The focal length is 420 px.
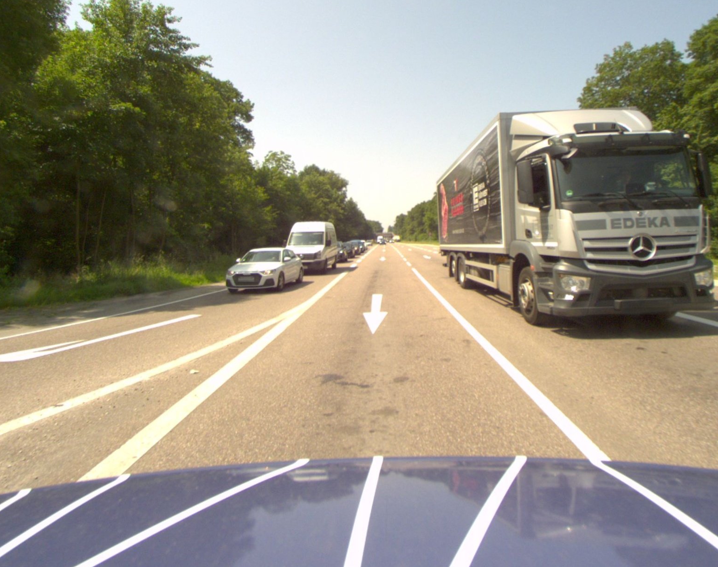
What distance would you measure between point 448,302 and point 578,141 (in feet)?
15.7

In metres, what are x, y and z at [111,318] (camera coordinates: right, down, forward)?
(-5.98, 0.79, 10.72)

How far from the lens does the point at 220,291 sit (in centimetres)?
1551

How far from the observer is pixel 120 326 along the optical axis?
951 centimetres

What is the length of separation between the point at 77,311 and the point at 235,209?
3012 centimetres

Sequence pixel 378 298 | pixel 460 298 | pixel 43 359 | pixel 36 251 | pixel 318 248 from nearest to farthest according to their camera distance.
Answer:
pixel 43 359, pixel 460 298, pixel 378 298, pixel 318 248, pixel 36 251

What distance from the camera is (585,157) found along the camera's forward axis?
6.22 metres

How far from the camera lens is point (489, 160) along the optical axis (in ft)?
26.9

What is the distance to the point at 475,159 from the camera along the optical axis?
31.5 ft

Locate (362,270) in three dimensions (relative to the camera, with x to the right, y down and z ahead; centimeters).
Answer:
(28, -76, 2280)

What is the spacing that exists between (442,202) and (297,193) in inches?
2202

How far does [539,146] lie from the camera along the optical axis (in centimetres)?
687

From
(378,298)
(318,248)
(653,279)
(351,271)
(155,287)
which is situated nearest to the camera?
(653,279)

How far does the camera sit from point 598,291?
20.0ft

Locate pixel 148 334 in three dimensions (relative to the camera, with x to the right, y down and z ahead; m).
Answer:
(-4.01, 0.94, 8.46)

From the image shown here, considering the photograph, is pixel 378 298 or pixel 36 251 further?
pixel 36 251

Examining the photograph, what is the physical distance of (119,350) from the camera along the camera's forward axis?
7314 mm

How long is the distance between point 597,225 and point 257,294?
1068 centimetres

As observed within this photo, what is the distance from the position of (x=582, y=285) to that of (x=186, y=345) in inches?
254

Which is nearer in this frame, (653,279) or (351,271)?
(653,279)

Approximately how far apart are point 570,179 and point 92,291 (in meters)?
13.8

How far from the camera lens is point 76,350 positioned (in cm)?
745

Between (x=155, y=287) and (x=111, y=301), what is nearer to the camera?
(x=111, y=301)
